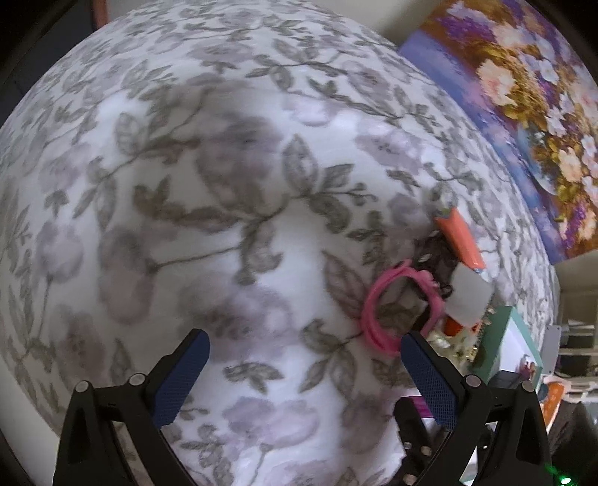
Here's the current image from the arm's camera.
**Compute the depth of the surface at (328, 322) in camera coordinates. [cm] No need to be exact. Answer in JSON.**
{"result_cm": 15}

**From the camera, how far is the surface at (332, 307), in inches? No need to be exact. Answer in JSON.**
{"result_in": 6}

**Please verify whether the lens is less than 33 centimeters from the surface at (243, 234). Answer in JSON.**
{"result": true}

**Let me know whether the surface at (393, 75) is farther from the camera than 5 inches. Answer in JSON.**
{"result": true}

